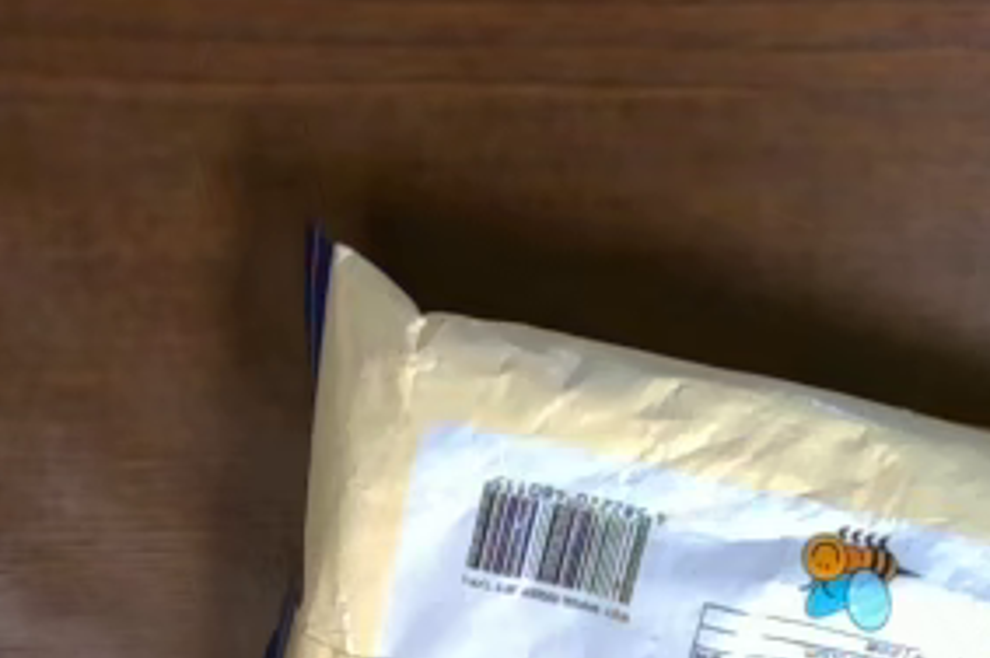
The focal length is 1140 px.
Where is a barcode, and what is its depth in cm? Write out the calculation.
Location: (557, 537)
Edge pixels: (478, 521), (639, 557)
Size in pixels = sqrt((639 - 478)**2 + (557 - 521)**2) = 165 px
Real size ~ 2.4 cm
Distance from the camera = focal length * real size / size in pixels = 1140 * 2.4 / 165 = 16.6 cm
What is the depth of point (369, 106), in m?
0.179
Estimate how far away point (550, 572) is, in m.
0.168
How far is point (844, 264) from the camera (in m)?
0.190
